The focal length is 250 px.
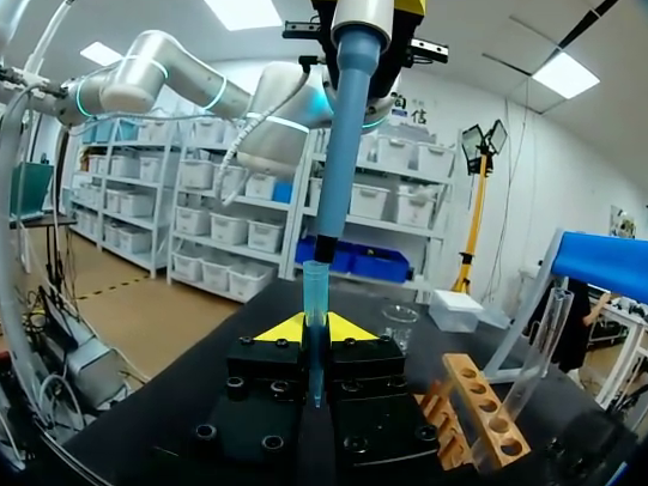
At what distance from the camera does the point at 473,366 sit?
0.752 ft

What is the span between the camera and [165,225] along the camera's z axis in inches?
90.34

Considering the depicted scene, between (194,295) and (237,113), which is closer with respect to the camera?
(237,113)

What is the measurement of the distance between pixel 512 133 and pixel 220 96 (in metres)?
2.90

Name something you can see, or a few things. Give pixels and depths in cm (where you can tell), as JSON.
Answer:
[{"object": "rack", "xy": [474, 404], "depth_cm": 16.4}, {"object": "glass beaker", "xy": [399, 324]}, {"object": "thin clear test tube", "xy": [313, 376]}]

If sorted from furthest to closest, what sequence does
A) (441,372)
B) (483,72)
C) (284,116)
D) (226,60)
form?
(226,60) → (483,72) → (441,372) → (284,116)

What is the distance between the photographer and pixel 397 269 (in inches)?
70.12

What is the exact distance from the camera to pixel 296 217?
1.90 meters

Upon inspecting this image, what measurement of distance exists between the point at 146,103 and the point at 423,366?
717 millimetres

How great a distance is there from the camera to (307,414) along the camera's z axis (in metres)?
0.24

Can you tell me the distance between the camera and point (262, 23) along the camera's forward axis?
1.62m

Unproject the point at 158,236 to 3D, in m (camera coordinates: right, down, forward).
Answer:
(-1.773, -0.040, 2.303)

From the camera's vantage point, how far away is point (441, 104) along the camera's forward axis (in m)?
2.11

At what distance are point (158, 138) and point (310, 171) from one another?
5.384ft

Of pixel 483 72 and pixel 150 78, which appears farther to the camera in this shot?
pixel 483 72

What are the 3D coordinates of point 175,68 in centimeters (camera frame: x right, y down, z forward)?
(-32.4, -37.2, 38.0)

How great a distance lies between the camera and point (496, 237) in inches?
84.78

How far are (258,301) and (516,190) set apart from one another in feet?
9.13
